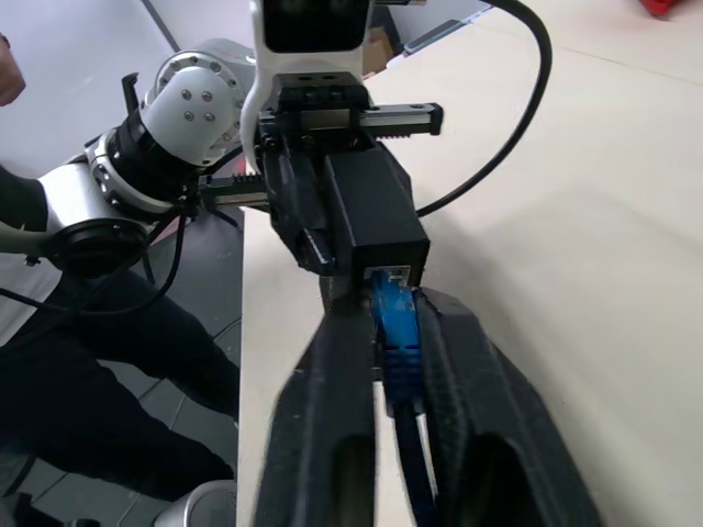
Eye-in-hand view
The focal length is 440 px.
greater camera distance (the point at (517, 380), the point at (323, 146)):
the point at (323, 146)
the point at (186, 507) depth from viewpoint:
378 mm
depth at the point at (326, 68):
176 mm
the point at (548, 340) range from camera:
221 mm
